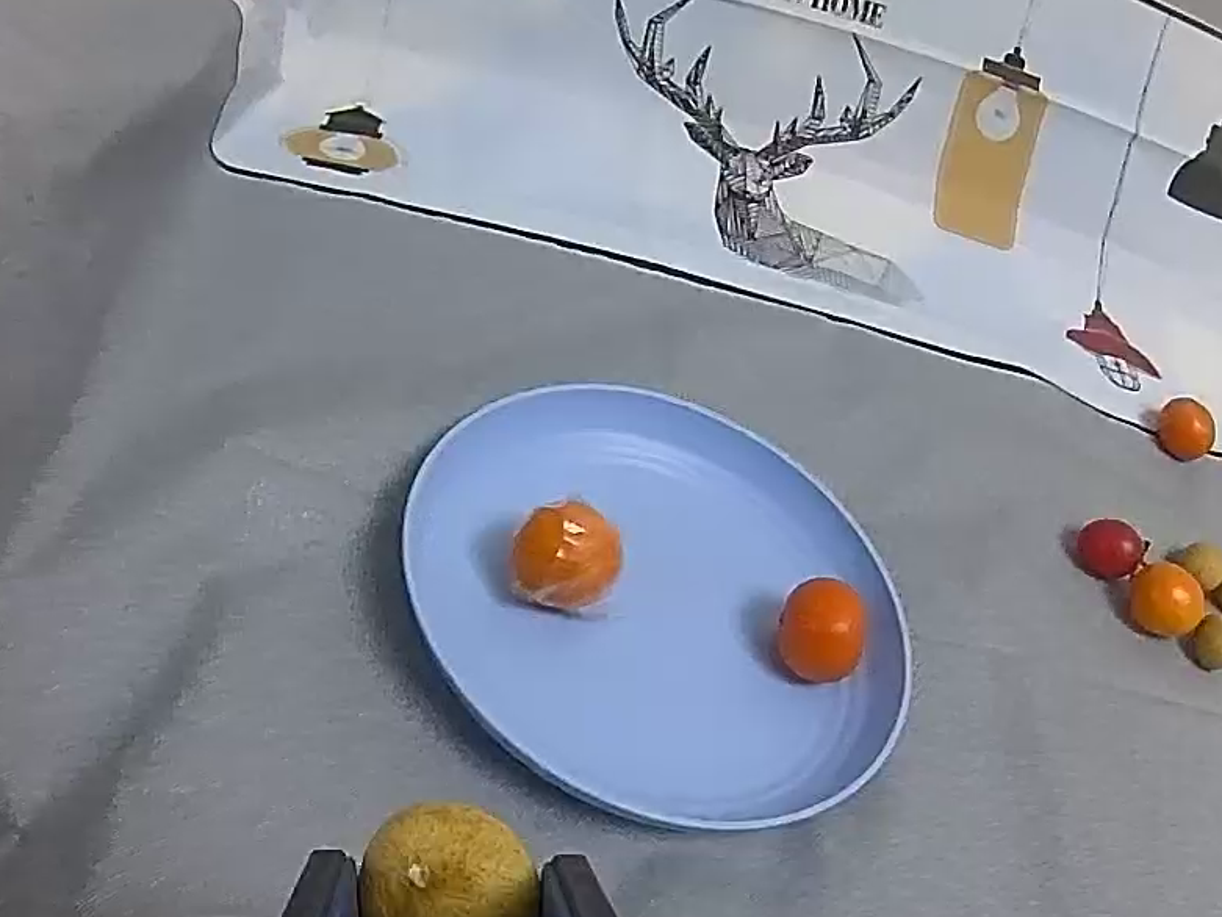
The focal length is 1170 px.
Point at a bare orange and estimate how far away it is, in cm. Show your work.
Location: (819, 628)
Edges: (821, 578), (821, 684)
Span in pixels = 684 − 578 = 106 px
Real span ≈ 3.9 cm
Depth = focal length × real span ÷ span in pixels = 1170 × 3.9 ÷ 106 = 43.0 cm
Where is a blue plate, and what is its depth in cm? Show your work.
Location: (653, 767)
Edges: (432, 444), (873, 775)
Span in pixels = √((873 − 432)² + (775 − 444)²) = 551 px
Real span ≈ 19.9 cm
Depth = focal length × real span ÷ span in pixels = 1170 × 19.9 ÷ 551 = 42.3 cm
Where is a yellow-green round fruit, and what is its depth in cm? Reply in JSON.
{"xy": [449, 891], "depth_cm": 13.0}
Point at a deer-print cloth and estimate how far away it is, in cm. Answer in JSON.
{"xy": [801, 102], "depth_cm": 63.9}
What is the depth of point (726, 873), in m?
0.37
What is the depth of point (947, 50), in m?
0.61
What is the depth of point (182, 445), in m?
0.42
